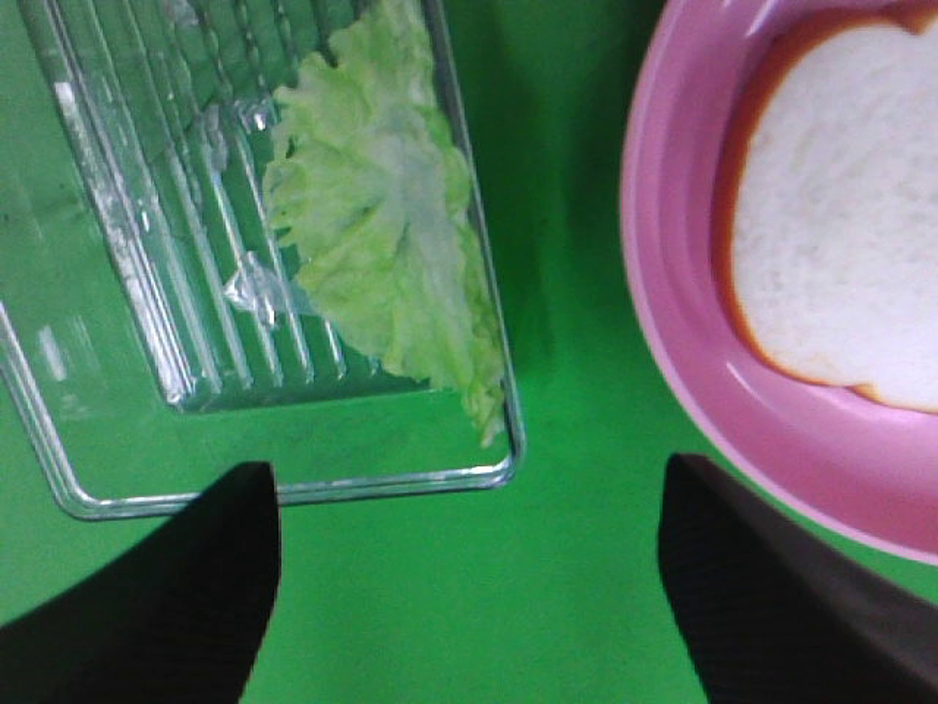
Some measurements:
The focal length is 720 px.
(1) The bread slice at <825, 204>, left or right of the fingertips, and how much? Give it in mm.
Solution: Right by 89 mm
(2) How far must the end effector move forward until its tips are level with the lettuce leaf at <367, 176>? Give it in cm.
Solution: 10.1 cm
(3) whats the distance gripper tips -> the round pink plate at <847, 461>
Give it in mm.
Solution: 139 mm
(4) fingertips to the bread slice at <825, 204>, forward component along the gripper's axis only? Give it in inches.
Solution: 2.9 in
